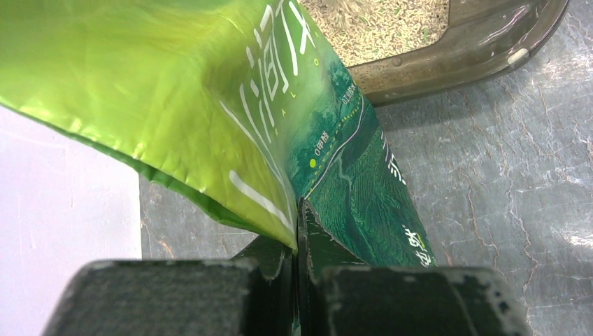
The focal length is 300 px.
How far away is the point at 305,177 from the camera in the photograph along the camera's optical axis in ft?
0.48

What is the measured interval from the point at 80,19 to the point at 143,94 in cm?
2.1

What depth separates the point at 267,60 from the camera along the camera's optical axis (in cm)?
11.8

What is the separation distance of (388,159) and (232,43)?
188mm

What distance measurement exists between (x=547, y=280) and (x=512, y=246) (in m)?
0.04

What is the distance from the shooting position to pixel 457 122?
0.29 metres

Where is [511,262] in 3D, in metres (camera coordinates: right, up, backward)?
(0.185, -0.082, -0.264)

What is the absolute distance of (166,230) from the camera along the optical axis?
0.52 meters

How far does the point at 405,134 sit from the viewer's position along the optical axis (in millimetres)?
312

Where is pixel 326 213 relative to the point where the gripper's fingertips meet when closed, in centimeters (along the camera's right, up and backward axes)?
(1.5, -0.5, -1.2)

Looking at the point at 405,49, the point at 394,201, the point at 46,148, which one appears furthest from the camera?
the point at 46,148

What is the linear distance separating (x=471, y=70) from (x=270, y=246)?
20.7 centimetres

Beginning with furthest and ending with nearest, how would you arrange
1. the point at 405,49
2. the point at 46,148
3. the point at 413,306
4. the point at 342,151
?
the point at 46,148
the point at 405,49
the point at 342,151
the point at 413,306

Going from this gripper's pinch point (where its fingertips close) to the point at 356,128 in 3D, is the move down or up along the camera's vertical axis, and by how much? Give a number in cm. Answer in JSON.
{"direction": "up", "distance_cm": 4.6}

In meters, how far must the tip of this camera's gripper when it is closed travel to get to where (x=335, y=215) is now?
0.03

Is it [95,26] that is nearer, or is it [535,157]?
[95,26]

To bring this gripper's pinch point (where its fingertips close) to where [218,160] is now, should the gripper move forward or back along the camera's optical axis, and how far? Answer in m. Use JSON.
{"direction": "back", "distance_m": 0.076}

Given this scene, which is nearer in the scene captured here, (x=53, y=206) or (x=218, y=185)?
(x=218, y=185)

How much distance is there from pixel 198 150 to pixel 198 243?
448 millimetres

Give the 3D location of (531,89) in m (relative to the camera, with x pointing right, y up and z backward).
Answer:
(0.198, 0.068, -0.256)

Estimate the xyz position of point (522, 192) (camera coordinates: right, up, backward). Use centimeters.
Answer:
(19.2, -2.1, -25.9)

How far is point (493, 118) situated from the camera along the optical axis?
27.1 centimetres

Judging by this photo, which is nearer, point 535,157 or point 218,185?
point 218,185

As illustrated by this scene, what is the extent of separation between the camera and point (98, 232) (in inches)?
20.31

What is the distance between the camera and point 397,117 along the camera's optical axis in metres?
0.32

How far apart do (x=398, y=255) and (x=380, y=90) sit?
0.13m

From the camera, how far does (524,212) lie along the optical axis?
25.9 cm
